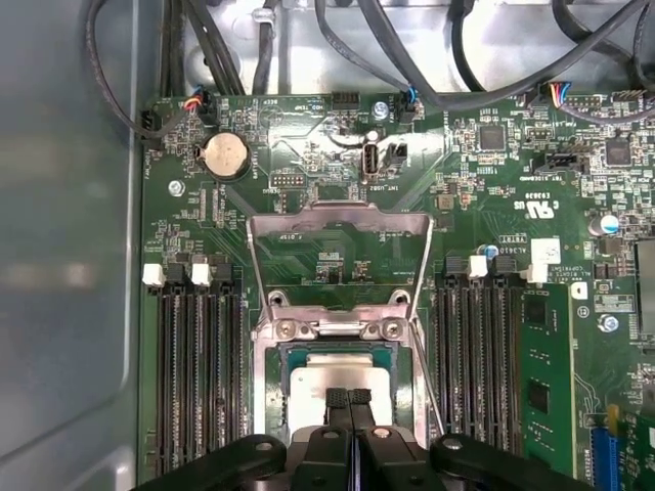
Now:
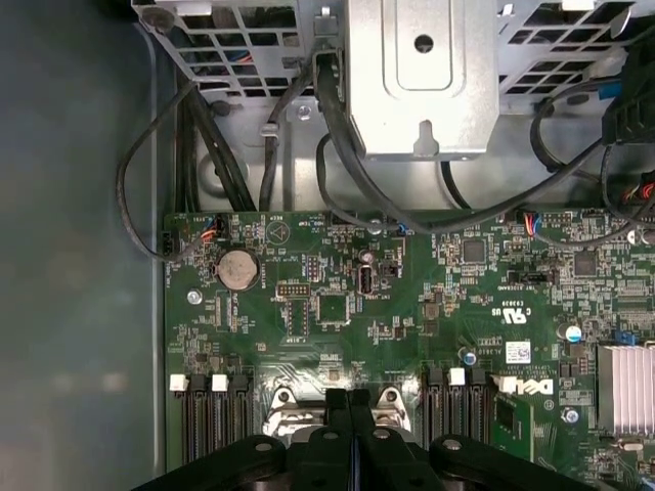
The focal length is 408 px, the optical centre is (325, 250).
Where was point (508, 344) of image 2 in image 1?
[533, 241]
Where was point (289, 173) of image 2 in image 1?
[285, 64]
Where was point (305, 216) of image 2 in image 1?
[302, 99]
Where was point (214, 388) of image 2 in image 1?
[194, 280]
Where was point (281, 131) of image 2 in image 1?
[277, 19]
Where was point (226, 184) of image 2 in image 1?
[216, 74]
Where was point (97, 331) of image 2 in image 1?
[53, 175]
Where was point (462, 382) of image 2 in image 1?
[483, 273]
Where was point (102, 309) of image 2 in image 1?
[61, 154]
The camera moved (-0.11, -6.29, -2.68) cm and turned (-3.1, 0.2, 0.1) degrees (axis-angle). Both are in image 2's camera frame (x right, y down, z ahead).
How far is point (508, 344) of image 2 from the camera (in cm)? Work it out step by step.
In image 1: (533, 241)
Lens distortion: small
Corrected for the turn = (533, 241) rotated by (3.1, -0.2, -0.1) degrees = (532, 219)
Disparity in y = 219 - 344 = -125 px
Pixels from centre = 219 - 250 = -31 px
Depth = (focal length × move down - pixels from centre × move ahead) / disparity = (408 × (-6.29) - (-31) × (-2.68)) / (-125) = (-2566.32 - 83.08) / (-125) = -2649.4 / (-125) = 21.2 cm
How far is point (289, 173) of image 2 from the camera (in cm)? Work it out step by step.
In image 1: (285, 64)
Lens distortion: small
Corrected for the turn = (285, 64) rotated by (3.1, -0.2, -0.1) degrees = (282, 37)
Disparity in y = 37 - 173 = -136 px
Pixels from centre = 37 - 250 = -213 px
Depth = (focal length × move down - pixels from centre × move ahead) / disparity = (408 × (-6.29) - (-213) × (-2.68)) / (-136) = (-2566.32 - 570.84) / (-136) = -3137.16 / (-136) = 23.1 cm
